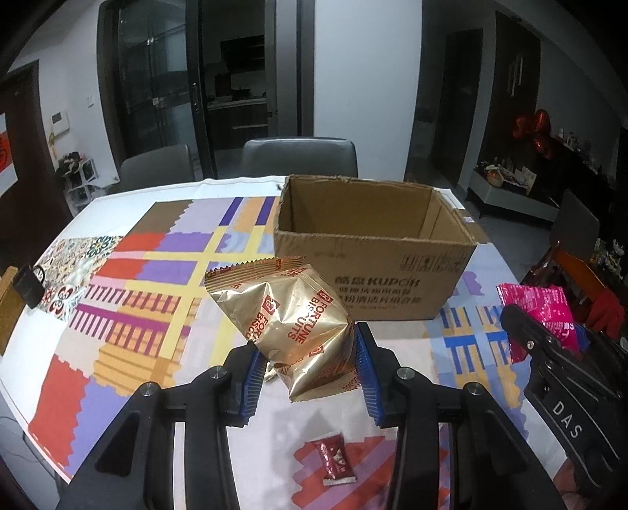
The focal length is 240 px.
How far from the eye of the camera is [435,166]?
2953 millimetres

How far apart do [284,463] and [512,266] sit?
6.836 ft

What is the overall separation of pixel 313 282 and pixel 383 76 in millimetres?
1421

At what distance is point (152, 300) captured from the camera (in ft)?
1.160

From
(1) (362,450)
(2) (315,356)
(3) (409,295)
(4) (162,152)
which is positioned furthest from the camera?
(4) (162,152)

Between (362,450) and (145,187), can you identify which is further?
(145,187)

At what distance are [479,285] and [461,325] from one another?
0.383 ft

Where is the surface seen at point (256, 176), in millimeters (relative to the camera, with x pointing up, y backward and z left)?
(286, -717, 172)

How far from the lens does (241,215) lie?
537mm

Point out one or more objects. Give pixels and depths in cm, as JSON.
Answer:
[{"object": "worktop", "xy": [466, 356], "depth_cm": 28.3}, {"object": "gold biscuit packet", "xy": [292, 319], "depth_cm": 9.1}, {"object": "red wrapped sweet", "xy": [334, 458], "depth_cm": 18.9}, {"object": "cardboard box", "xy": [373, 271], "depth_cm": 26.0}, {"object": "patterned cloth", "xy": [130, 282], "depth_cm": 38.1}]

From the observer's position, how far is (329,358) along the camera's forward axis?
0.287ft

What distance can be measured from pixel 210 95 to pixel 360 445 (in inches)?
162.92

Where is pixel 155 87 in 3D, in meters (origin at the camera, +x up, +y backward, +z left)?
(1.230, -1.045, 1.066)

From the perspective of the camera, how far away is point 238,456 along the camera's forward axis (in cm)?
19.8

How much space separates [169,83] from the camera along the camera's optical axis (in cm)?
104.7

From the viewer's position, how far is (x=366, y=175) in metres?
1.434

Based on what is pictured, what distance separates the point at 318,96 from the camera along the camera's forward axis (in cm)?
109.5

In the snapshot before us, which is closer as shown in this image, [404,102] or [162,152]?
[162,152]
